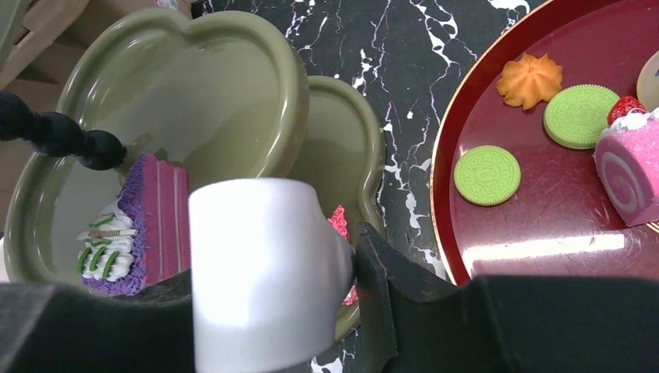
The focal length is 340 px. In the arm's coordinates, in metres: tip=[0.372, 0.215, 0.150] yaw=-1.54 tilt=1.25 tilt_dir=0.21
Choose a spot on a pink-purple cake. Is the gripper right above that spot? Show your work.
Pink-purple cake: pixel (136, 252)
Where the gripper would land: (396, 261)
Error right in the picture: about -0.075 m
Error up in the picture: about -0.009 m (measured in the arm's xy plane; from this camera angle, the point appears above the landing spot)
Picture right, in the arm's axes = (cos(yaw), sin(yaw)) = (cos(-1.54), sin(-1.54)) = (0.031, -1.000)
Picture up, in the arm's axes = (-sin(yaw), cos(yaw)) = (1.000, 0.031)
Move = error right * picture right + error up * picture up = -0.075 * (0.031, -1.000) + (-0.009) * (1.000, 0.031) = (-0.011, 0.075) m
Target = tip + move = (0.372, 0.215) + (-0.011, 0.075) = (0.361, 0.290) m
Length of the move = sqrt((-0.011)^2 + 0.075^2) = 0.076 m
Lined up (within 0.02 m)? 0.076 >= 0.02, so no
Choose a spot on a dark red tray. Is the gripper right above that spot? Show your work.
Dark red tray: pixel (555, 232)
Where the gripper would land: (396, 261)
Error right in the picture: about 0.108 m
Error up in the picture: about 0.012 m
Picture right, in the arm's axes = (cos(yaw), sin(yaw)) = (cos(-1.54), sin(-1.54)) = (0.031, -1.000)
Picture up, in the arm's axes = (-sin(yaw), cos(yaw)) = (1.000, 0.031)
Move = error right * picture right + error up * picture up = 0.108 * (0.031, -1.000) + 0.012 * (1.000, 0.031) = (0.015, -0.108) m
Target = tip + move = (0.372, 0.215) + (0.015, -0.108) = (0.387, 0.107) m
Length of the move = sqrt(0.015^2 + (-0.108)^2) = 0.109 m
Lined up (within 0.02 m)? 0.109 >= 0.02, so no
